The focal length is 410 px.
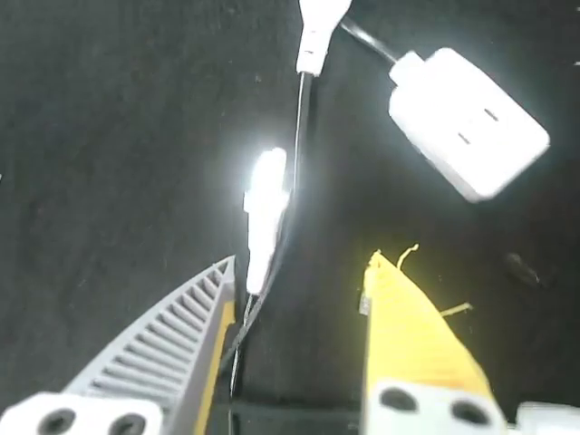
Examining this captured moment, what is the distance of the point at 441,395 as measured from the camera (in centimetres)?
7.4

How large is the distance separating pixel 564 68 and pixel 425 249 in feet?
0.285

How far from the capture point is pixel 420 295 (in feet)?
0.362

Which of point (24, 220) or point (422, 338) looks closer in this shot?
point (422, 338)

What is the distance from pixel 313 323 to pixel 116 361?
0.300 ft

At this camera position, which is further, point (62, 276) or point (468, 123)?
point (62, 276)

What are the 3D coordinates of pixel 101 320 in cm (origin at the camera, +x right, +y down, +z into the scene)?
(-7.1, 4.4, 16.6)

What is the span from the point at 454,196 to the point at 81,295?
0.152 m

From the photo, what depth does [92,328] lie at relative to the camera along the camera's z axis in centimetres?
16.6

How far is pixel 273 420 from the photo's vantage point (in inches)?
6.53

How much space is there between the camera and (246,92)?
16.1 cm

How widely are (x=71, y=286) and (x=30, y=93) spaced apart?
78mm

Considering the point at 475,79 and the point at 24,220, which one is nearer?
the point at 475,79

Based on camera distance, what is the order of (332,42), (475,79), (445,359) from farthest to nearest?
(332,42) → (475,79) → (445,359)

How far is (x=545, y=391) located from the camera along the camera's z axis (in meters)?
0.161

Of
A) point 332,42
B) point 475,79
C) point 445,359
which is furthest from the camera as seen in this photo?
point 332,42

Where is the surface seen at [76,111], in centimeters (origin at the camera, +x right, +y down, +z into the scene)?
(-8.0, -3.9, 16.3)

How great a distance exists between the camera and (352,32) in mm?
158

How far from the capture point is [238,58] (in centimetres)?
16.1

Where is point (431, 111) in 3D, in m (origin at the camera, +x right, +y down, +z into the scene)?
(0.053, -0.035, 0.143)

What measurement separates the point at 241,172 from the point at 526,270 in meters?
0.116

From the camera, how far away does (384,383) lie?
77 mm
